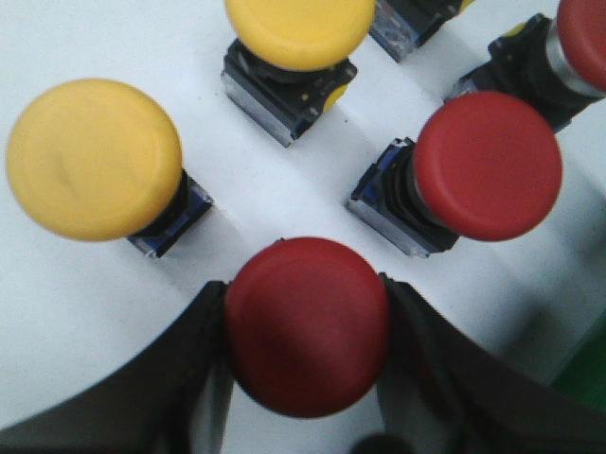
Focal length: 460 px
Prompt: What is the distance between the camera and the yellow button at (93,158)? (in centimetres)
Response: 10.4

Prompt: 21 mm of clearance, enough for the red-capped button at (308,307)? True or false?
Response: False

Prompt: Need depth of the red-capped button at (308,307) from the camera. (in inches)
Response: 4.1

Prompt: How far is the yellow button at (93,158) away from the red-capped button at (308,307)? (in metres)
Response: 0.059

